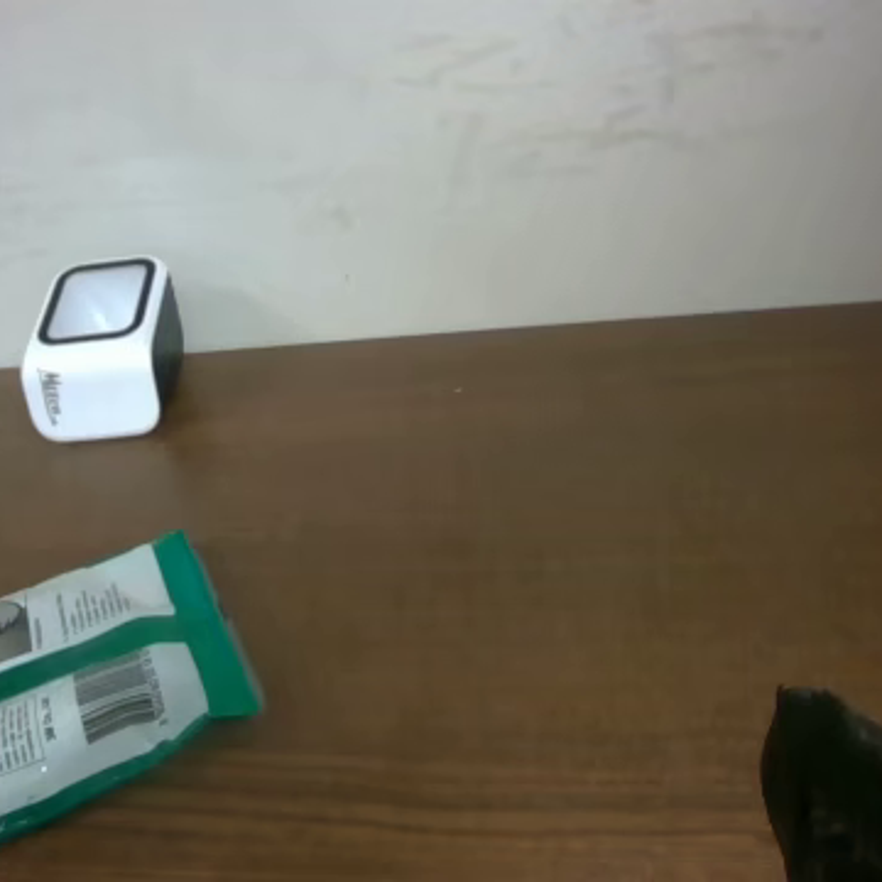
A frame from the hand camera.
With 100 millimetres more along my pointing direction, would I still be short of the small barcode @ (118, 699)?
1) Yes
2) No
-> 1) Yes
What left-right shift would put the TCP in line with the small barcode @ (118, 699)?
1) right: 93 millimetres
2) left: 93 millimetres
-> 2) left: 93 millimetres
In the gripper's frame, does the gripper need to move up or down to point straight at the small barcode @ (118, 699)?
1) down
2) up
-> 1) down
